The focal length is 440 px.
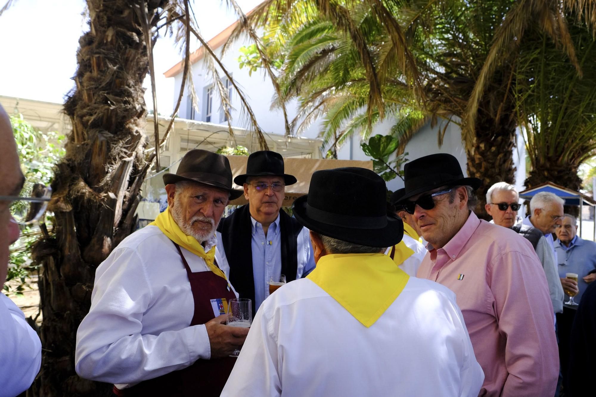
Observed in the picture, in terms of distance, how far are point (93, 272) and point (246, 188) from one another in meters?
1.50

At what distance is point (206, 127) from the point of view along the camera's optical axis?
10.9 m

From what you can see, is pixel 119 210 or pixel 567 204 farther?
pixel 567 204

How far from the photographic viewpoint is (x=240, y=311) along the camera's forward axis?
2.40m

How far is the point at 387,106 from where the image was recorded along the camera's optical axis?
39.6 ft

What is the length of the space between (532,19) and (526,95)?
5.27 feet

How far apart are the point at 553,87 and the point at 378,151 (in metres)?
4.01

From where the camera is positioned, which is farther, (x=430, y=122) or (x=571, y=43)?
(x=430, y=122)

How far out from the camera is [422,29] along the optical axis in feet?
30.6

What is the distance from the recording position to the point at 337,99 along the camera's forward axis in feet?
42.0

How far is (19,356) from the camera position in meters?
1.40

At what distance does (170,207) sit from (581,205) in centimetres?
837

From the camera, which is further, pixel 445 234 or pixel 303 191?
pixel 303 191

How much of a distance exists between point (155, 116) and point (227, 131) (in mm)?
4174

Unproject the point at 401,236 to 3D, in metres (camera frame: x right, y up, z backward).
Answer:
(0.43, -0.16, -1.81)

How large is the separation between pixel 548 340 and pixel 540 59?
8.49m

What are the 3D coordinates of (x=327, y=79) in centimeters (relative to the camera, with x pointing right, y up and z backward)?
(75, 308, -1130)

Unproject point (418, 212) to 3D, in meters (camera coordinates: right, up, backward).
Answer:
(0.75, -0.08, -2.73)

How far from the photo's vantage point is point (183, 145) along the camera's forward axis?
12320mm

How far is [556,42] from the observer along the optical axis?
784cm

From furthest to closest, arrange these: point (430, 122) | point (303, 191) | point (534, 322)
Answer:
point (430, 122), point (303, 191), point (534, 322)

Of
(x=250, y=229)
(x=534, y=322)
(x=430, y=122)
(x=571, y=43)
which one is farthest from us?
(x=430, y=122)

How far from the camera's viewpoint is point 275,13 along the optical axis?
23.2 feet
